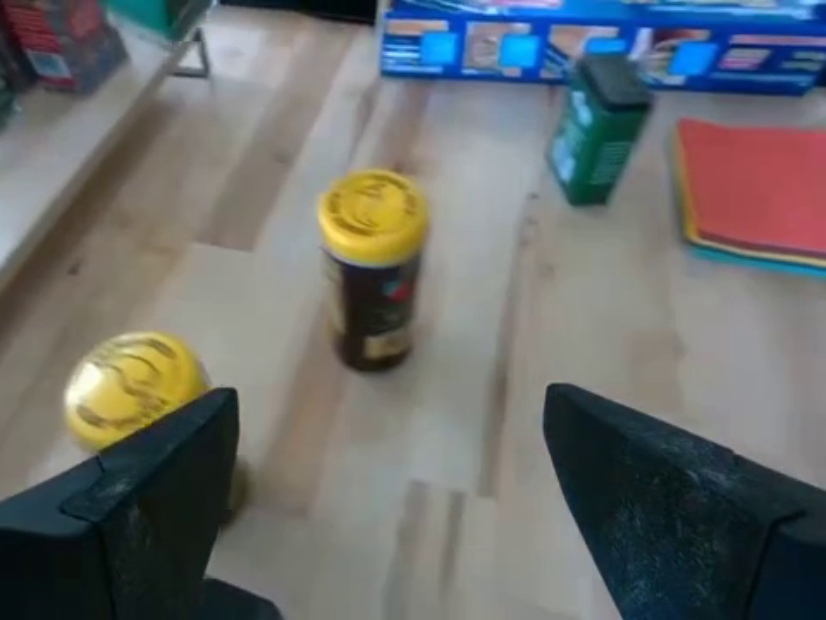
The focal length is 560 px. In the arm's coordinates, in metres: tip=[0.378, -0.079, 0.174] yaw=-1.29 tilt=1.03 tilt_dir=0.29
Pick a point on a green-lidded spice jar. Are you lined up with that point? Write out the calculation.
Green-lidded spice jar: at (608, 105)
Where the gripper would land if lowered vertically: (370, 610)
Error right in the image ≈ 0.152 m
Error up in the image ≈ 0.251 m
Image right, in the arm's axes = (cos(yaw), sin(yaw)) = (cos(-1.29), sin(-1.29)) = (0.277, -0.961)
Image up, in the arm's axes = (-sin(yaw), cos(yaw)) = (0.961, 0.277)
Move = error right * image right + error up * image up = 0.152 * (0.277, -0.961) + 0.251 * (0.961, 0.277) = (0.283, -0.077) m
Goal = tip + move = (0.378, -0.079) + (0.283, -0.077) = (0.661, -0.156) m
Distance to move = sqrt(0.283^2 + (-0.077)^2) = 0.293 m
Lined up (within 0.02 m)? 0.293 >= 0.02, so no
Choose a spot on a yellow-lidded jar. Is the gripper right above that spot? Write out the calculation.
Yellow-lidded jar: at (374, 217)
Where the gripper would land if lowered vertically: (370, 610)
Error right in the image ≈ 0.006 m
Error up in the image ≈ 0.128 m
Image right, in the arm's axes = (cos(yaw), sin(yaw)) = (cos(-1.29), sin(-1.29)) = (0.277, -0.961)
Image up, in the arm's axes = (-sin(yaw), cos(yaw)) = (0.961, 0.277)
Move = error right * image right + error up * image up = 0.006 * (0.277, -0.961) + 0.128 * (0.961, 0.277) = (0.125, 0.030) m
Goal = tip + move = (0.378, -0.079) + (0.125, 0.030) = (0.503, -0.049) m
Distance to move = sqrt(0.125^2 + 0.030^2) = 0.129 m
Lined up (within 0.02 m)? 0.129 >= 0.02, so no
